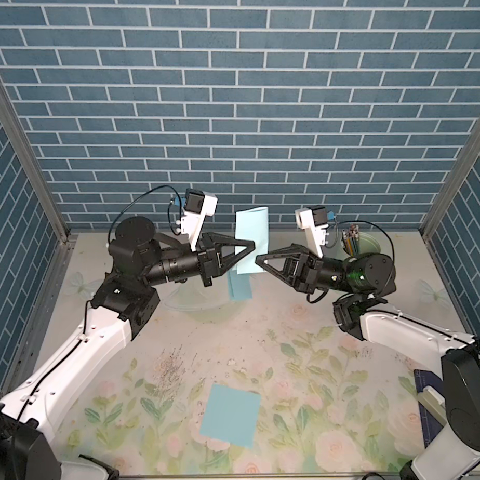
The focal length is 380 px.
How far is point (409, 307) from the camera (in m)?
1.063
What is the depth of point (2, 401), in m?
0.433
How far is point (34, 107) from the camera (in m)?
0.948
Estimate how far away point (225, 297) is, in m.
1.067
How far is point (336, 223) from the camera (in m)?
0.670
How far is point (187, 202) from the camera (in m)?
0.584
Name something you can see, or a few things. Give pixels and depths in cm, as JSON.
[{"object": "coloured pencils in cup", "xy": [349, 237], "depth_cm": 98.1}]
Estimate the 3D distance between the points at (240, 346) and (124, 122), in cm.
64.3
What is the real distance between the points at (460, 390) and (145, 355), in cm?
69.8
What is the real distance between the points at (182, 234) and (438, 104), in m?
0.765
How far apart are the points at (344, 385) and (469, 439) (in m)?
0.429
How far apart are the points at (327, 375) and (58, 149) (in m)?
0.919
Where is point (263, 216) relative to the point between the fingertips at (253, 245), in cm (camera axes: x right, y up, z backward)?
1.7, 4.8, 1.1
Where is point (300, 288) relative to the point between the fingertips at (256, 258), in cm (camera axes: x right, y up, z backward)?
7.2, -5.0, 2.0
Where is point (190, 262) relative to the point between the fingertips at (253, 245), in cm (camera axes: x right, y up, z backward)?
-10.2, -2.9, 4.1
